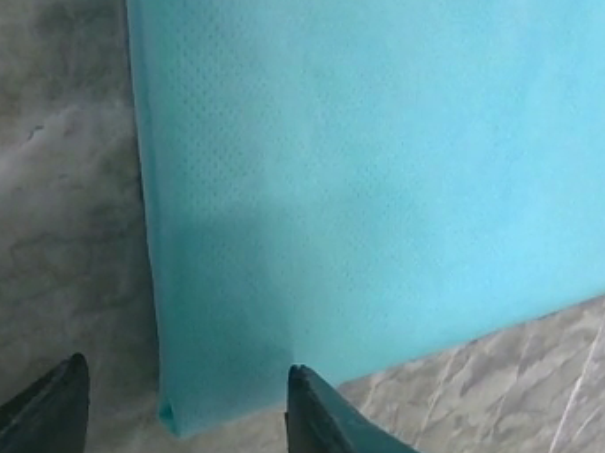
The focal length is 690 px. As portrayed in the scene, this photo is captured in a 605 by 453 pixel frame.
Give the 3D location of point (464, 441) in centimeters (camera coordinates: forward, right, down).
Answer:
(23.7, 5.4, 7.3)

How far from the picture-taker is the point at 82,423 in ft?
0.439

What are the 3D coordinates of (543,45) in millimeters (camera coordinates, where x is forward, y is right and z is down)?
(187, 60, -45)

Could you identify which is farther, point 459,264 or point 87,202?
point 459,264

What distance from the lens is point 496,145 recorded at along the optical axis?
0.187 metres

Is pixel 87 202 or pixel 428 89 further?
pixel 428 89

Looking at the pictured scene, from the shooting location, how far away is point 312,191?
15.8cm

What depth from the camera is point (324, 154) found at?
0.158 meters

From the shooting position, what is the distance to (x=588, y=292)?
0.785 ft

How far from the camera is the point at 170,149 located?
140 millimetres

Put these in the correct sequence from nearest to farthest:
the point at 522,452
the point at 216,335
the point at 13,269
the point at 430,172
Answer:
1. the point at 13,269
2. the point at 216,335
3. the point at 430,172
4. the point at 522,452

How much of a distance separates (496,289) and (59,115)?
13.0 centimetres

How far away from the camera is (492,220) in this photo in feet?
0.636

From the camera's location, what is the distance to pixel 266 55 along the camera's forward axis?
5.65 inches

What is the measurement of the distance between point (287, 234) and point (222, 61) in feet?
0.134

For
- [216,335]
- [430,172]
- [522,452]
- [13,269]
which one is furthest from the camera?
[522,452]

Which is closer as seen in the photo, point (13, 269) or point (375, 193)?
point (13, 269)

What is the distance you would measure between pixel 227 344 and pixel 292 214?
0.108 ft

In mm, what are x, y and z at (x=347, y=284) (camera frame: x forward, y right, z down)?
(171, 11, 14)

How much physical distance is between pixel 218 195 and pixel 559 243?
116 millimetres

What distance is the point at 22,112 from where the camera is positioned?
0.130 metres

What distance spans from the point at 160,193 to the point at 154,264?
0.054 ft
